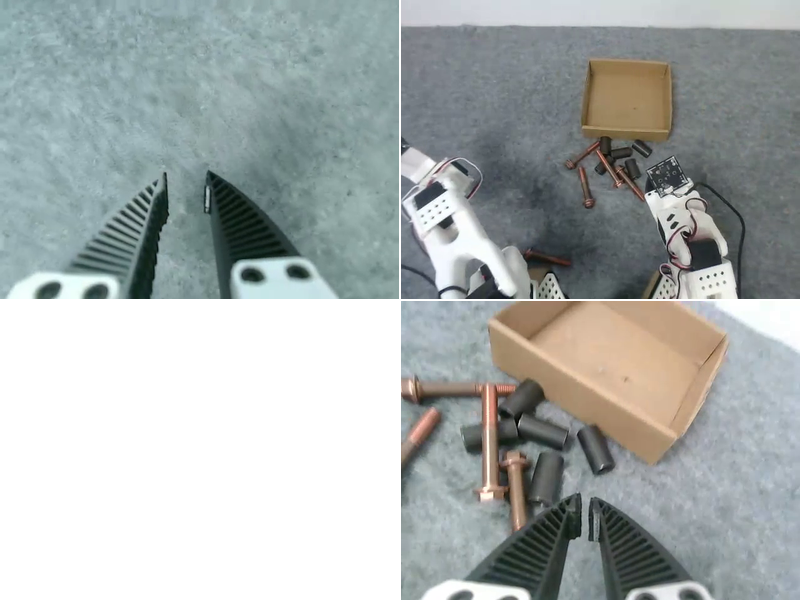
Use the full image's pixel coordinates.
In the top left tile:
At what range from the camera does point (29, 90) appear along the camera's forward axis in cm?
16.2

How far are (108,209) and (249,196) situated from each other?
86 millimetres

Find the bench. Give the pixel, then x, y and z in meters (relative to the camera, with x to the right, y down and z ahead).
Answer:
(249, 75), at (0.033, -0.049, 0.182)

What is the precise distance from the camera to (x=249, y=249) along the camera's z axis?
0.280 ft

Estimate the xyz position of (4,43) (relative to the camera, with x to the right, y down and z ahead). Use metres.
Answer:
(-0.113, -0.062, 0.162)

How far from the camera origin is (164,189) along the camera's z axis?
12.1 centimetres

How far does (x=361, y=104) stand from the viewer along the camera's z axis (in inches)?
7.60

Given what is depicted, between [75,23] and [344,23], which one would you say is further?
[344,23]

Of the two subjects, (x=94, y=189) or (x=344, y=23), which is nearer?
(x=94, y=189)

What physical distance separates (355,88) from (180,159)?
0.13 m

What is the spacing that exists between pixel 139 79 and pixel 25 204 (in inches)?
3.78

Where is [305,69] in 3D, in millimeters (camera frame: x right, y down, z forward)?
(71, -54, 189)

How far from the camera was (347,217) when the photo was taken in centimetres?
18.5

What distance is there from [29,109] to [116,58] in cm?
5.7

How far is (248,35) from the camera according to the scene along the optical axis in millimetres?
184

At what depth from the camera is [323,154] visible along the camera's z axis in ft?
0.61

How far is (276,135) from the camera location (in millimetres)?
182

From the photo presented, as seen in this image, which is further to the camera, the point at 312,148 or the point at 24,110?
the point at 312,148
